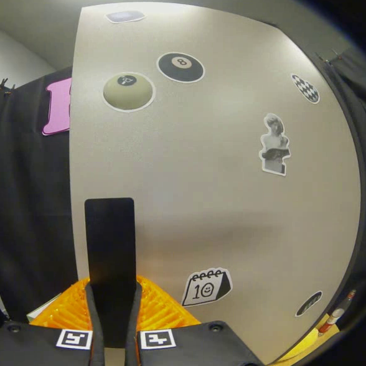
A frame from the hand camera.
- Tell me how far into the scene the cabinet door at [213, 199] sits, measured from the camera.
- About 0.154m
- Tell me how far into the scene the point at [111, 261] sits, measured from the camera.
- About 0.107m
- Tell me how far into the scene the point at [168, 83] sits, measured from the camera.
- About 0.157m
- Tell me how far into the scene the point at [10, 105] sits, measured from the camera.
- About 0.728m
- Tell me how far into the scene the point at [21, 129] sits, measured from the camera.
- About 0.688m
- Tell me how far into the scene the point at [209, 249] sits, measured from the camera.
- About 0.151m
